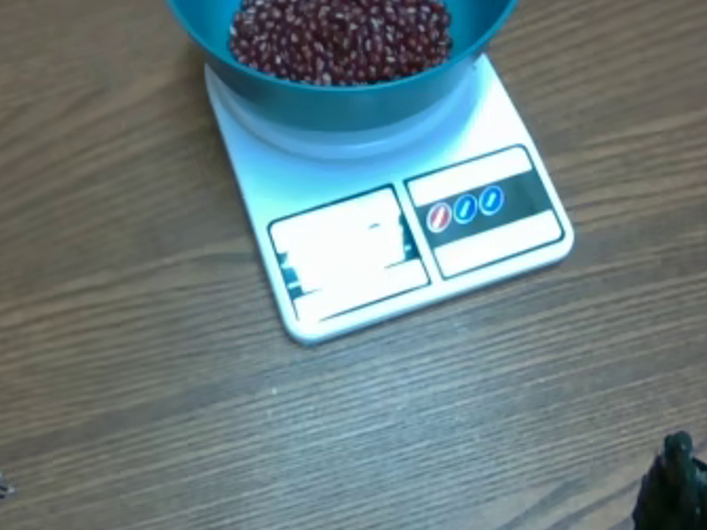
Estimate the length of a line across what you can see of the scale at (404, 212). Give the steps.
True span ~ 15.1 cm
Edges: (247, 210), (519, 119)
Span in the image = sqrt((519 - 247)**2 + (210 - 119)**2) = 287 px
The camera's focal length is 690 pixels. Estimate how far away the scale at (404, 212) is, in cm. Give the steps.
Depth = focal length * true span / span in the image = 690 * 15.1 / 287 = 36.3 cm
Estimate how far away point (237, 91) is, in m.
0.313
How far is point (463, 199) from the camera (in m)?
0.348
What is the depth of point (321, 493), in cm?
31.1
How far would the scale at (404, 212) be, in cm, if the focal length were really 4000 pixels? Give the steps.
Depth = focal length * true span / span in the image = 4000 * 15.1 / 287 = 210.5 cm
